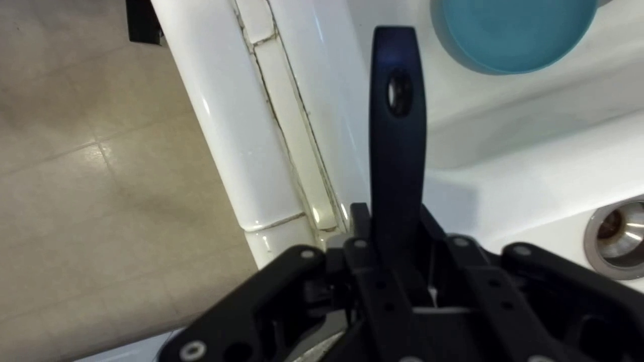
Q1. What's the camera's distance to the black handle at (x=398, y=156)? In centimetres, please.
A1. 13.0

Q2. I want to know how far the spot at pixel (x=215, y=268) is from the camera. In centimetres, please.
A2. 126.0

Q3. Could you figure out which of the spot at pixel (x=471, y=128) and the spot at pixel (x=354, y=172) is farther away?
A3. spot at pixel (x=471, y=128)

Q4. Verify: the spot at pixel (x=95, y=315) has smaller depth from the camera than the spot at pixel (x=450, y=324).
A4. no

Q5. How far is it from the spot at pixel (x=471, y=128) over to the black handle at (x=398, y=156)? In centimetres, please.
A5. 25.1

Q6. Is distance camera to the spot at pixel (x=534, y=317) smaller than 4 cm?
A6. no

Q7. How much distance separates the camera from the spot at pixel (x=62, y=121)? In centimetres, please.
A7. 115.4

